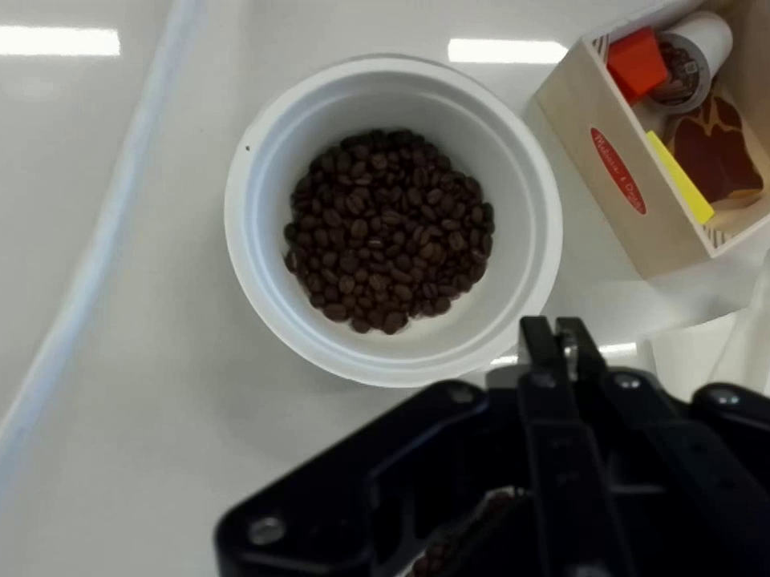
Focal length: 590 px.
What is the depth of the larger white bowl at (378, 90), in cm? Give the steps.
Actual size: about 15.1 cm
Edges: (296, 86), (491, 358)
Size in pixels = sqrt((491 - 296)^2 + (358 - 86)^2) = 335 px
Depth = focal length * actual size / size in pixels = 590 * 15.1 / 335 = 26.6 cm
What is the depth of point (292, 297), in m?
0.276
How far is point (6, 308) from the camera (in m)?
0.274
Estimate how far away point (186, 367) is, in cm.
28.8
